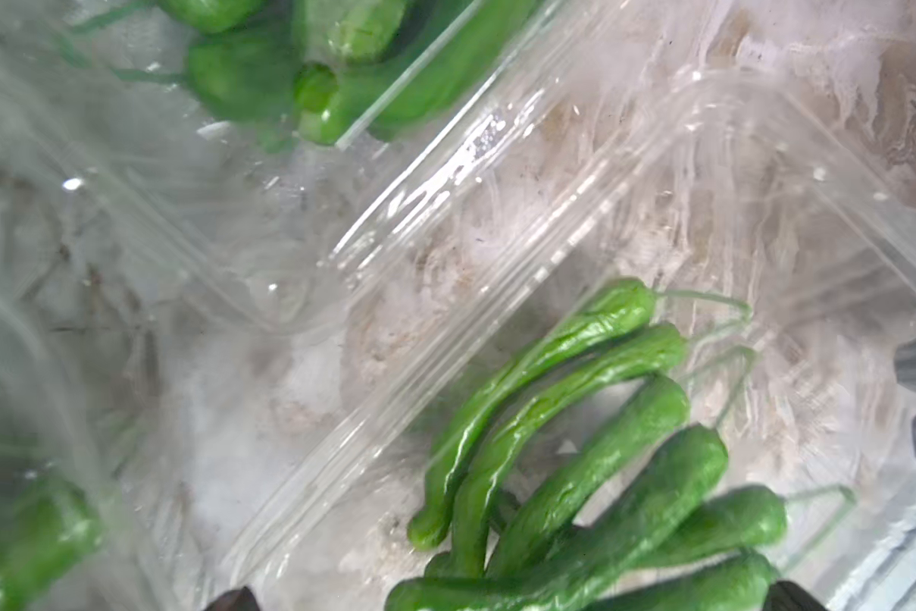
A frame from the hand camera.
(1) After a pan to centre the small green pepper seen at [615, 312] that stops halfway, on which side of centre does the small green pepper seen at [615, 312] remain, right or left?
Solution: right
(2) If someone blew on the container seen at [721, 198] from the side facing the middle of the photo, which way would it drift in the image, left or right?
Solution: right
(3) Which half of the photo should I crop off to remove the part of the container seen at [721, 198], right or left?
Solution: right
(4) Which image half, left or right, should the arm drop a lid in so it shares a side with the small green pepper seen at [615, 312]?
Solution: right
